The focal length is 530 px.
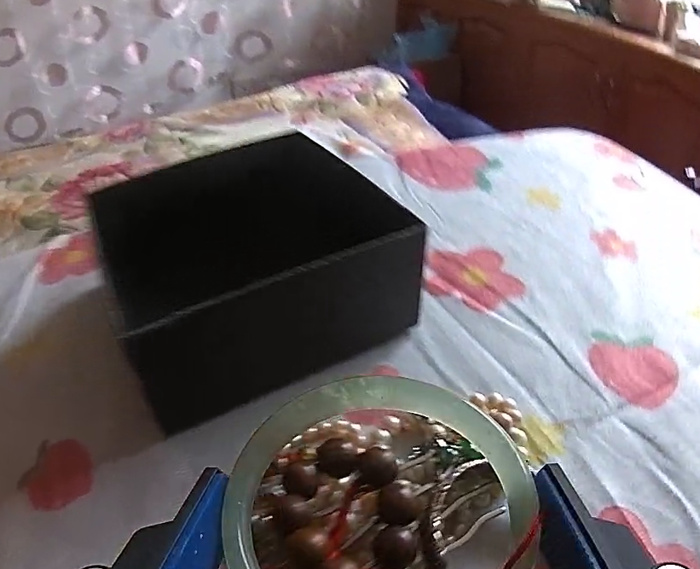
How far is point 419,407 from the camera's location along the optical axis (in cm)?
12.3

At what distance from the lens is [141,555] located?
81 mm

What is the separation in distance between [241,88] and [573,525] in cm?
217.0

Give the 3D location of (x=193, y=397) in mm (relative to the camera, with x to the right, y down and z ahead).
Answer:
(-60, 42, 191)

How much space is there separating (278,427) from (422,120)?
45.02 inches

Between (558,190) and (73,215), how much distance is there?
84.2cm

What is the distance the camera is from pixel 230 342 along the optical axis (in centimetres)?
18.6

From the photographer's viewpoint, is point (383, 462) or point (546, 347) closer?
point (383, 462)

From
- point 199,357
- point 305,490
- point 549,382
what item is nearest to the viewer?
point 305,490

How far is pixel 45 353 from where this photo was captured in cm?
23.8

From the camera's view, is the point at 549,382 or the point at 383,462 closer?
the point at 383,462

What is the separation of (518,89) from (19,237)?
5.057ft

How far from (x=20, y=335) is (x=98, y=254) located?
0.096 metres

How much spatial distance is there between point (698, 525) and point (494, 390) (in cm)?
10.7

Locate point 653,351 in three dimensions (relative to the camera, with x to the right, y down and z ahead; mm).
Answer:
(154, 31, 233)

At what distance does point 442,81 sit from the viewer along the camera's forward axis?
72.35 inches

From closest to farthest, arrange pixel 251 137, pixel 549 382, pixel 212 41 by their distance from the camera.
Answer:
pixel 549 382, pixel 251 137, pixel 212 41

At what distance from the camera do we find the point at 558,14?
140.7 cm

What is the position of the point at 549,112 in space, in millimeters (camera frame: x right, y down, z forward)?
(635, -573, 1558)

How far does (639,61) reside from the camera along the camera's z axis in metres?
1.197

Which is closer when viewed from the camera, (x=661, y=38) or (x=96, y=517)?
(x=96, y=517)

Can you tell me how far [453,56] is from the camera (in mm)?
1818

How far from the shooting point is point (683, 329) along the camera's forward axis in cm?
24.5
